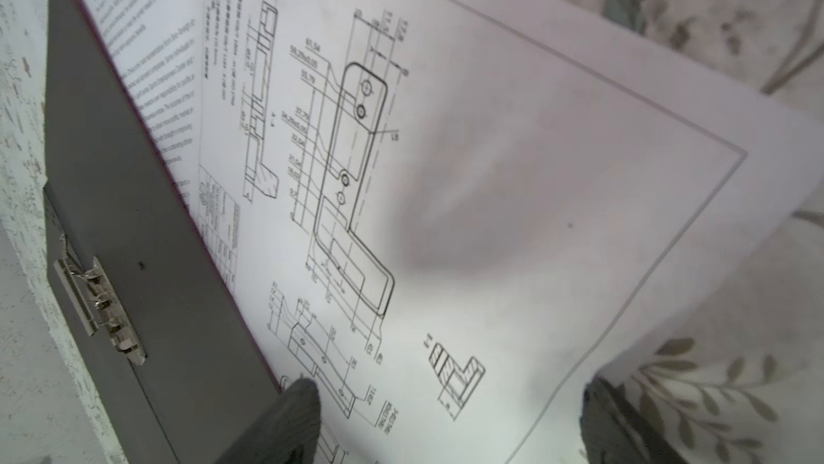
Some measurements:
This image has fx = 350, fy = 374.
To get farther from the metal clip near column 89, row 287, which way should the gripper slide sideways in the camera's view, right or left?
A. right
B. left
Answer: A
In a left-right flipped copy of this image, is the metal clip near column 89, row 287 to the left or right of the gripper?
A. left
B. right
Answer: B
